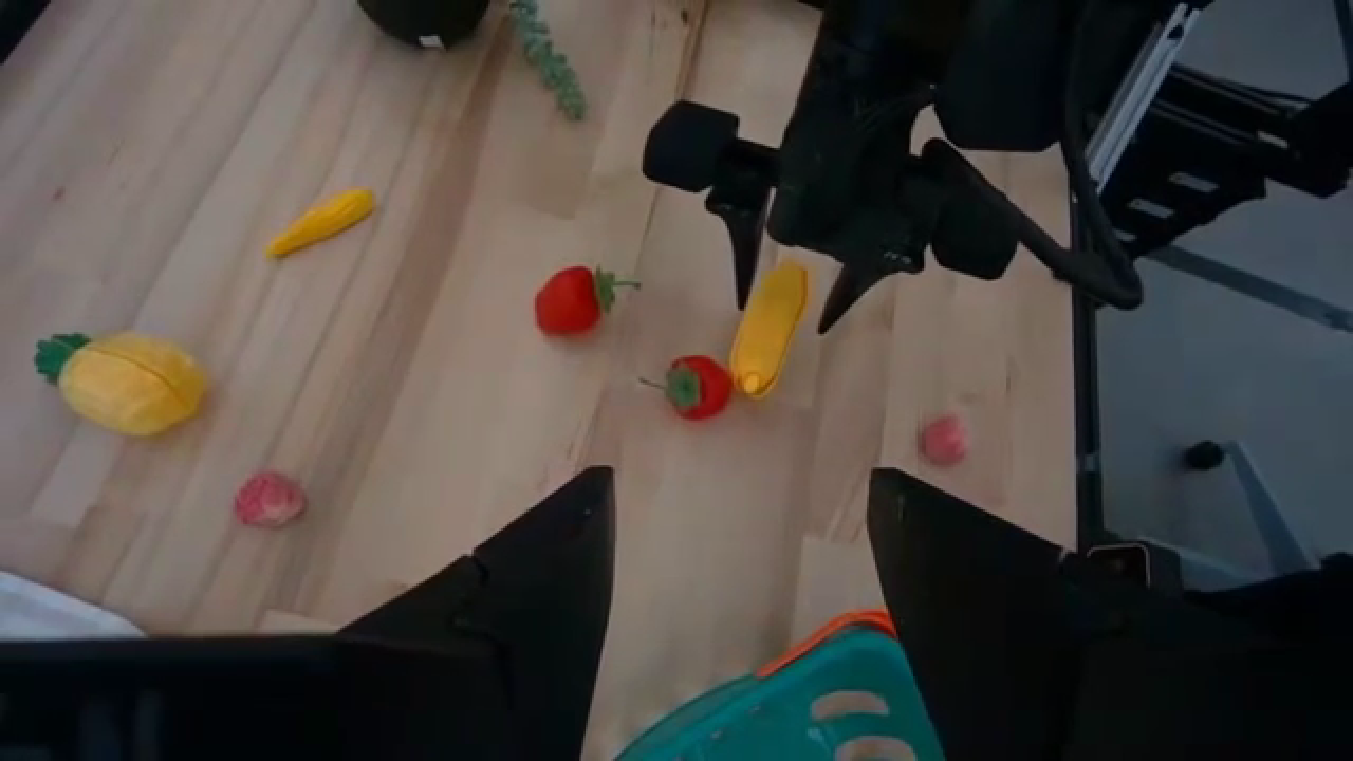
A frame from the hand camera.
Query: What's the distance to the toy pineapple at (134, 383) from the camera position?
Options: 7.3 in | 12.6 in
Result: 12.6 in
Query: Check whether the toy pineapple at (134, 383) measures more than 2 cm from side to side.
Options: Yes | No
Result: Yes
